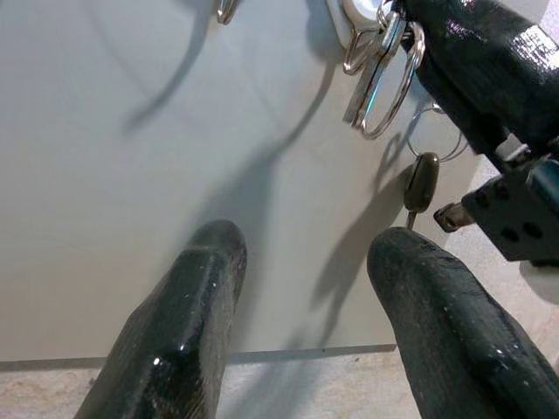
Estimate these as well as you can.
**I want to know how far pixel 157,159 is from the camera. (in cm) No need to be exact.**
It's 16 cm away.

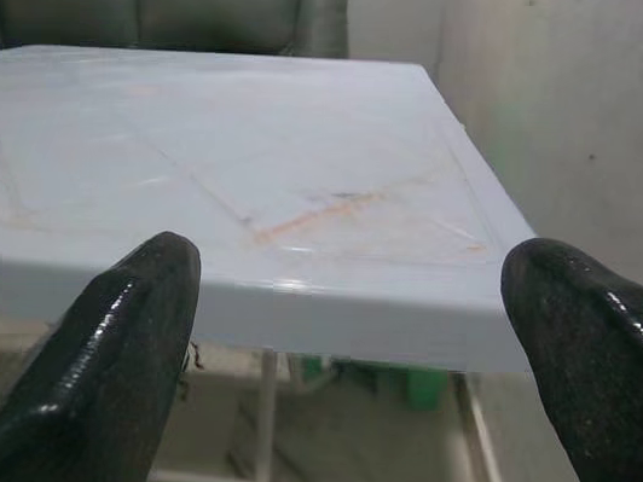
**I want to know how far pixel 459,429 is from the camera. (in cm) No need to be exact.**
It's 106 cm away.

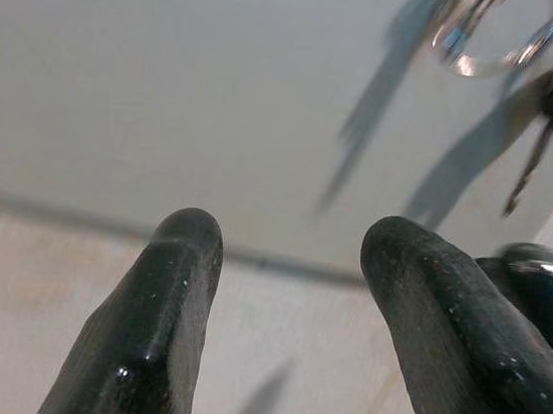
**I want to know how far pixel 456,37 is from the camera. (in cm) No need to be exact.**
It's 18 cm away.

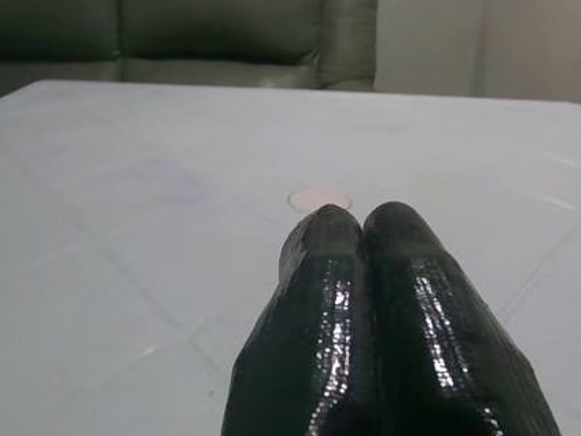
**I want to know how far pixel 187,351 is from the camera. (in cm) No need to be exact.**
It's 25 cm away.

